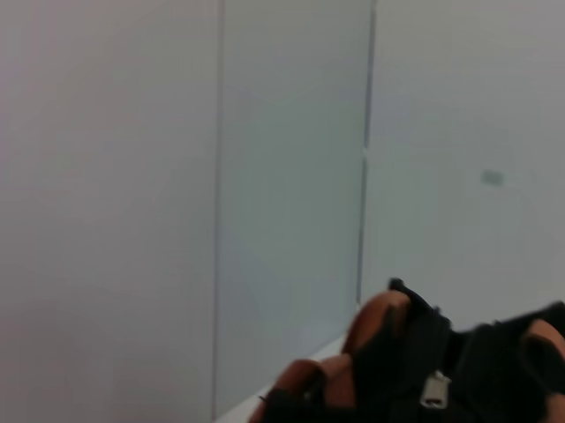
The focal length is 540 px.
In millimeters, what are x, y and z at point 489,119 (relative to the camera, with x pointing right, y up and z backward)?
(317, 141, -808)

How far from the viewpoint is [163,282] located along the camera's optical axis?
0.52 meters

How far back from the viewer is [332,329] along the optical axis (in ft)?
2.82

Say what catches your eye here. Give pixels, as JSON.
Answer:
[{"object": "zipper", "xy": [434, 389]}]

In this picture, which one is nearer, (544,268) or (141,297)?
(141,297)

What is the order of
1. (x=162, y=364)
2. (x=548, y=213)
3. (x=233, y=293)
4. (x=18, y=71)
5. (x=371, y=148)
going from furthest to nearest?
(x=371, y=148), (x=548, y=213), (x=233, y=293), (x=162, y=364), (x=18, y=71)

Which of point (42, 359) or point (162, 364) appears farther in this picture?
point (162, 364)

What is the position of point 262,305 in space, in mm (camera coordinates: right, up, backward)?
(-17, -115, -675)

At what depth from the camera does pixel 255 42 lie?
0.61 metres

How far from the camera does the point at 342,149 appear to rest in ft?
2.73

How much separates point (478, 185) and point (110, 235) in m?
0.58

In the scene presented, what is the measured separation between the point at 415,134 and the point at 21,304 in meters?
0.65

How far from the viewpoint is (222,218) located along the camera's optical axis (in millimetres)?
588

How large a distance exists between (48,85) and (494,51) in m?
0.65

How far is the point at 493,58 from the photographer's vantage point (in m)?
0.80

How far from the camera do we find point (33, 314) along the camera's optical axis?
0.40 m

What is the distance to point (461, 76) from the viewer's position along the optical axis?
0.82 metres

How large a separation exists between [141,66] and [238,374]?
1.219 feet
